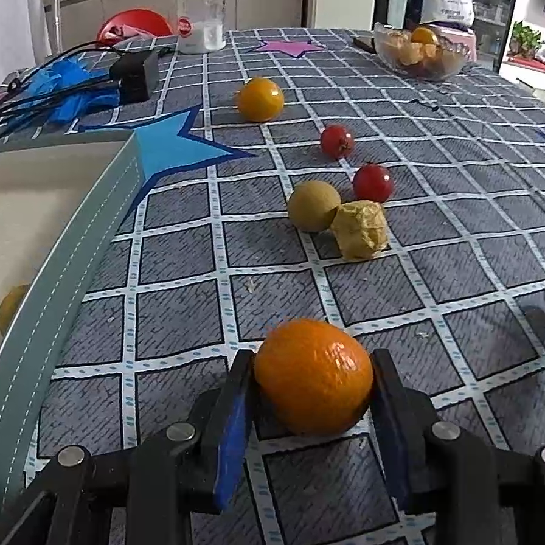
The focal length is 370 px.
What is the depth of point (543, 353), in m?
0.141
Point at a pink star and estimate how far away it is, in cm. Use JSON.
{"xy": [291, 47], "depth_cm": 45.9}
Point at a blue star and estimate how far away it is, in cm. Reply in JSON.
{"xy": [166, 146], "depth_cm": 24.0}
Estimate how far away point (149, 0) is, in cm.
111.8
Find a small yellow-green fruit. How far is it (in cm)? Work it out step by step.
Pixel: (312, 207)
Endpoints: (300, 230), (324, 182)
Apparent size = sqrt((324 - 300)^2 + (230 - 182)^2) = 54 px
Physical size: about 2.6 cm
Depth = focal length * physical size / apparent size = 370 * 2.6 / 54 = 17.8 cm
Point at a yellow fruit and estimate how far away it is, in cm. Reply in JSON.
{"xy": [258, 100], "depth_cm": 25.8}
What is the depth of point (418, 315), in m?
0.154
